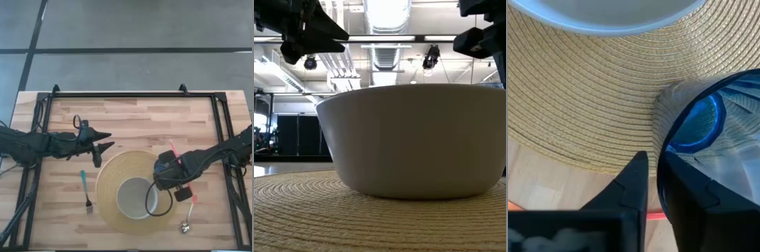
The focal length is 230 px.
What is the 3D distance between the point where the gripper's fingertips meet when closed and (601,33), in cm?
7.6

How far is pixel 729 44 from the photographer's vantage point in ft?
0.65

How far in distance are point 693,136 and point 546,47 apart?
0.14m

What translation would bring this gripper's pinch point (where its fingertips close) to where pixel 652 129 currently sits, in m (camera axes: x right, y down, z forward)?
(0.004, -0.014, 0.098)

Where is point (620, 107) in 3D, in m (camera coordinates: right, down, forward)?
(-0.012, -0.016, 0.200)

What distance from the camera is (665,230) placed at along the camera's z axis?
0.785 ft

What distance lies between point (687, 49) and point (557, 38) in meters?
0.11

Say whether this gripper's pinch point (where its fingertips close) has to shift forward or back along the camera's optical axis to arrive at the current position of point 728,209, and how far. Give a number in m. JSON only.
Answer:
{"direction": "back", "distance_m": 0.051}

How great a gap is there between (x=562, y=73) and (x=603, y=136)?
6.4cm

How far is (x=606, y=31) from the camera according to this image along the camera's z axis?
0.12 meters

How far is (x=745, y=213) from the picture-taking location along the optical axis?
1.71 inches

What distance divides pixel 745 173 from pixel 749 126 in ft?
0.12

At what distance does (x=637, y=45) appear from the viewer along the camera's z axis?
18.9 cm

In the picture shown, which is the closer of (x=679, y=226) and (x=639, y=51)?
(x=679, y=226)

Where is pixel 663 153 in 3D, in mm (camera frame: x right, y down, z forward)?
(13, 12, 101)

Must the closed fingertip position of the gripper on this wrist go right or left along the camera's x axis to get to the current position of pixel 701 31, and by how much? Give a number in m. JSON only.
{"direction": "right", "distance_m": 0.045}

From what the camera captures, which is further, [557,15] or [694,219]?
[557,15]

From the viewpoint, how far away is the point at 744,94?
0.15 metres

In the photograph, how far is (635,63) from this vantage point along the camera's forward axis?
7.59 inches

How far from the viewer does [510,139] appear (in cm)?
19.7

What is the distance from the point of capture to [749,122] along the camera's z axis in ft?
0.51

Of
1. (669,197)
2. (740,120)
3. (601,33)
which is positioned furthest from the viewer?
(740,120)

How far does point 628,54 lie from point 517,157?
0.432ft

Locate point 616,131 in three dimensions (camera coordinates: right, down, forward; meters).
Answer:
(-0.015, 0.005, 0.205)

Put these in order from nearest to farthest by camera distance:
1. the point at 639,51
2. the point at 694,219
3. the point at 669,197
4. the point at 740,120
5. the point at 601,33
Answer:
1. the point at 694,219
2. the point at 669,197
3. the point at 601,33
4. the point at 740,120
5. the point at 639,51

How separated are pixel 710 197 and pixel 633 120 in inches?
5.67

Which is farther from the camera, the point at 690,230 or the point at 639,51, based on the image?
the point at 639,51
